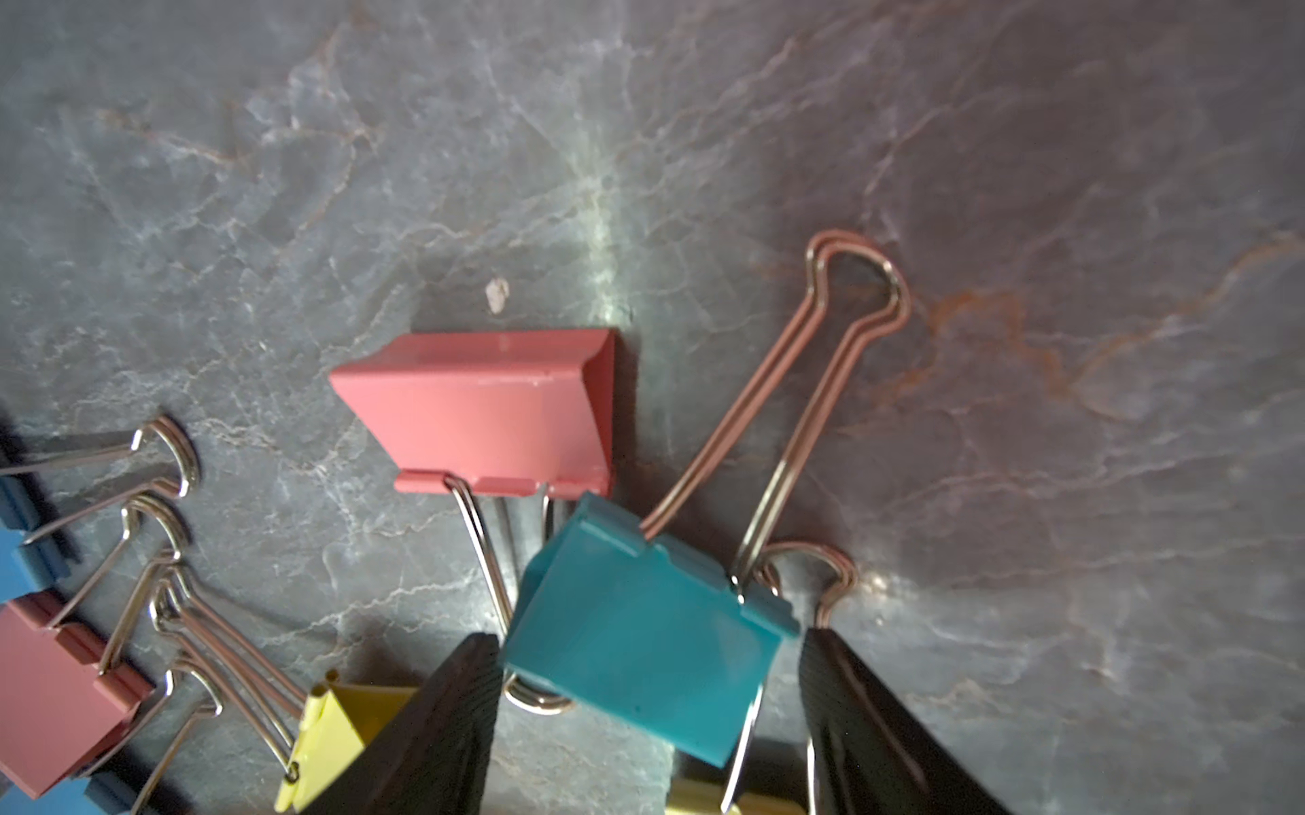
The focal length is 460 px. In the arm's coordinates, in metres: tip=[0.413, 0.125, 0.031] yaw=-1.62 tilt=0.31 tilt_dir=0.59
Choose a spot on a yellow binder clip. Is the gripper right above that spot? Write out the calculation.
Yellow binder clip: pixel (690, 790)
Spot straight below the gripper: (647, 663)
Gap right in the image ≈ 0.008 m
Gap up in the image ≈ -0.055 m
Image right, in the arm's axes = (cos(yaw), sin(yaw)) = (cos(-1.62), sin(-1.62)) = (-0.049, -0.999)
Image up, in the arm's axes = (-sin(yaw), cos(yaw)) = (0.999, -0.049)
Move = gap right × image right + gap up × image up = 0.008 × (-0.049, -0.999) + (-0.055) × (0.999, -0.049) = (-0.055, -0.005) m
New position = tip + move = (0.413, 0.125) + (-0.055, -0.005) = (0.358, 0.120) m
Length of the move = √((-0.055)² + (-0.005)²) = 0.055 m
Lined up (within 0.02 m)? 0.055 ≥ 0.02, so no
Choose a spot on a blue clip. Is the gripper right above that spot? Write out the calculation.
Blue clip: pixel (641, 632)
Spot straight below the gripper: (647, 663)
Gap right in the image ≈ -0.001 m
Gap up in the image ≈ 0.007 m
Image right, in the arm's axes = (cos(yaw), sin(yaw)) = (cos(-1.62), sin(-1.62)) = (-0.049, -0.999)
Image up, in the arm's axes = (-sin(yaw), cos(yaw)) = (0.999, -0.049)
Move = gap right × image right + gap up × image up = -0.001 × (-0.049, -0.999) + 0.007 × (0.999, -0.049) = (0.007, 0.001) m
New position = tip + move = (0.413, 0.125) + (0.007, 0.001) = (0.420, 0.126) m
Length of the move = √(0.007² + 0.001²) = 0.007 m
Lined up (within 0.02 m)? 0.007 < 0.02, so yes
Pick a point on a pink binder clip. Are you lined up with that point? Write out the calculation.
Pink binder clip: pixel (486, 409)
Spot straight below the gripper: (647, 663)
Gap right in the image ≈ -0.033 m
Gap up in the image ≈ 0.049 m
Image right, in the arm's axes = (cos(yaw), sin(yaw)) = (cos(-1.62), sin(-1.62)) = (-0.049, -0.999)
Image up, in the arm's axes = (-sin(yaw), cos(yaw)) = (0.999, -0.049)
Move = gap right × image right + gap up × image up = -0.033 × (-0.049, -0.999) + 0.049 × (0.999, -0.049) = (0.051, 0.031) m
New position = tip + move = (0.413, 0.125) + (0.051, 0.031) = (0.464, 0.156) m
Length of the move = √(0.051² + 0.031²) = 0.060 m
Lined up (within 0.02 m)? 0.060 ≥ 0.02, so no
